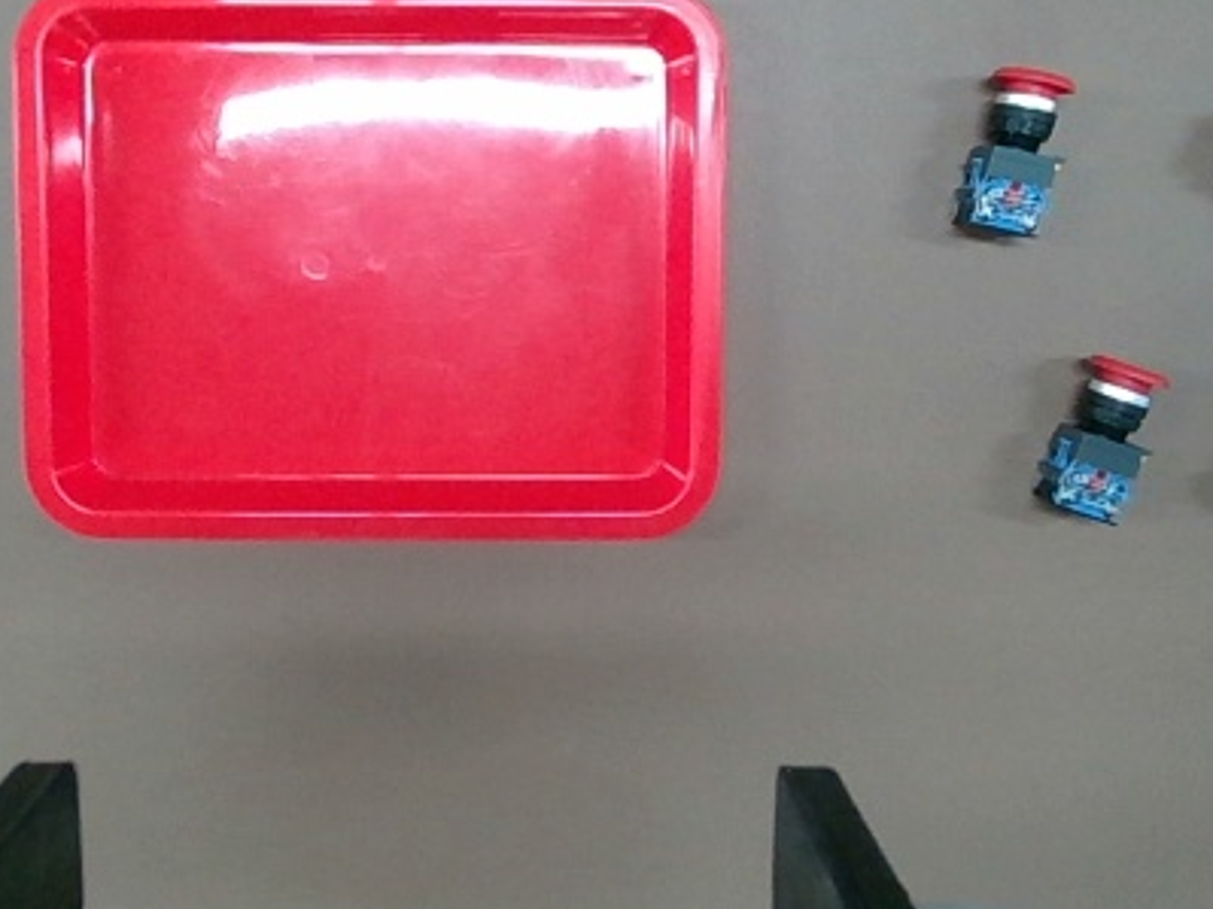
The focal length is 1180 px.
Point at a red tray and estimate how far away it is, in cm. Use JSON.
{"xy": [369, 256], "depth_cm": 57.9}
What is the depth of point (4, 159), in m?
0.575
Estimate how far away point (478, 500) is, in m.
0.571
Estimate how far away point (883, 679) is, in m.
0.602
